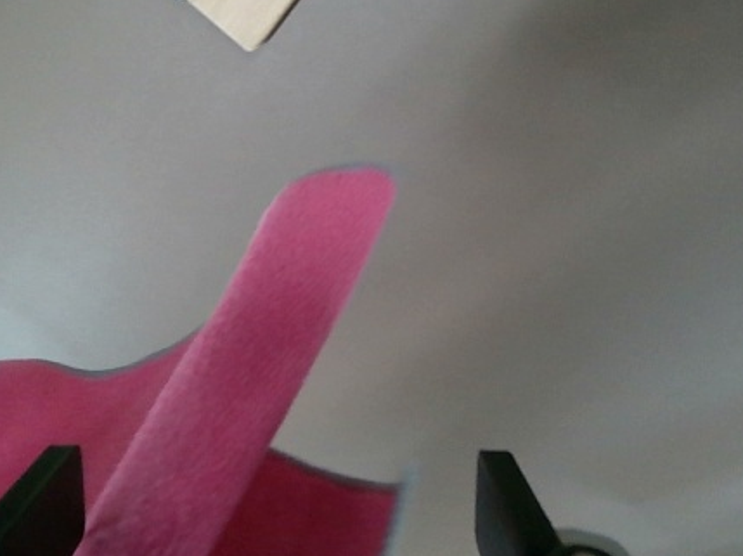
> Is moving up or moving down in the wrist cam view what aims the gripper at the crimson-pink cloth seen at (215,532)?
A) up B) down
B
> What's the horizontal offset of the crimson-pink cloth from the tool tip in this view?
Left 0.7 inches.
